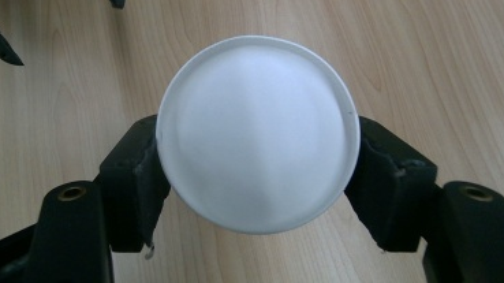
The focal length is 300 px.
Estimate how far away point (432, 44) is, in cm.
27.4
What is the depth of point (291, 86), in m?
0.083
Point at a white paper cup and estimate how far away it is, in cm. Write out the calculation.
Pixel: (258, 133)
Edge pixels: (156, 134), (358, 134)
Apparent span = 358 - 156 = 202 px
True span ~ 5.5 cm
Distance = focal length * true span / apparent span = 300 * 5.5 / 202 = 8.2 cm
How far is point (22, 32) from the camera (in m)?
0.298
